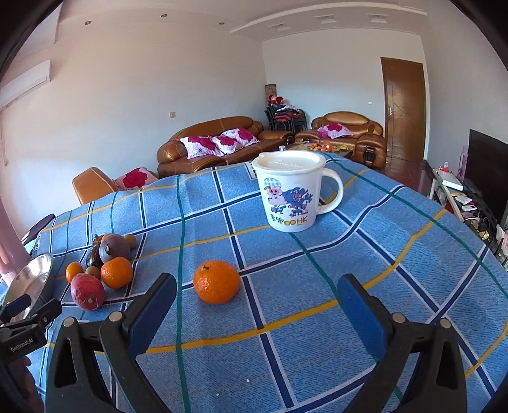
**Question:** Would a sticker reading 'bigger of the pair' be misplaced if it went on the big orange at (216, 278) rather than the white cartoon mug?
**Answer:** Yes

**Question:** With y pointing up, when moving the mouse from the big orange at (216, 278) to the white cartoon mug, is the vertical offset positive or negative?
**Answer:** Positive

